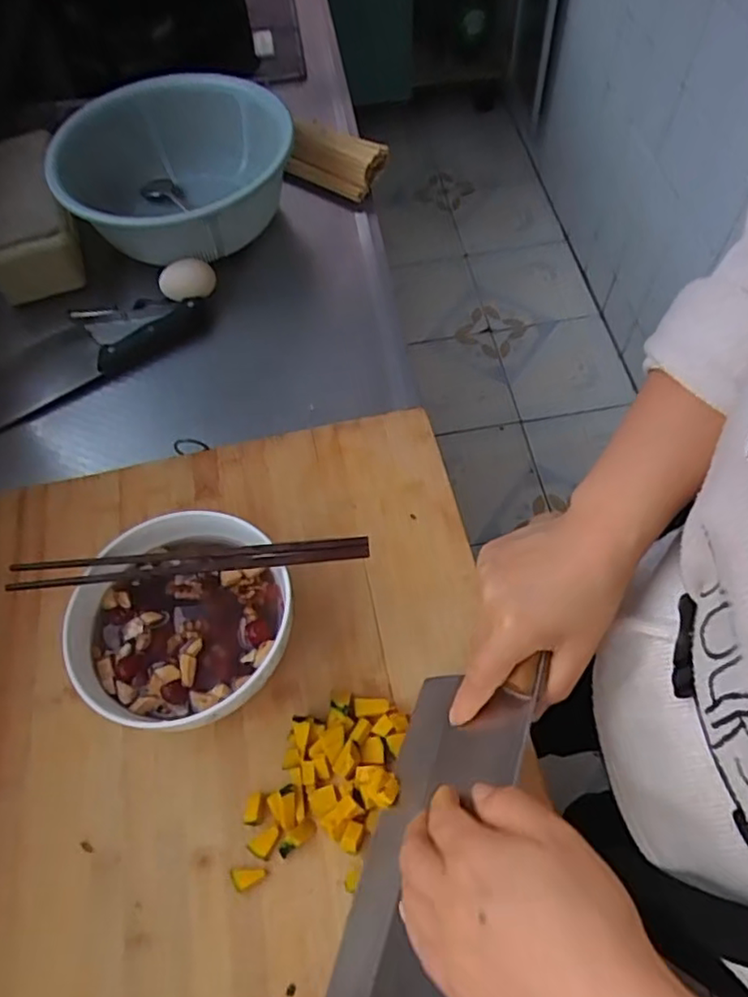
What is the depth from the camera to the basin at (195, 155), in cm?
70.8
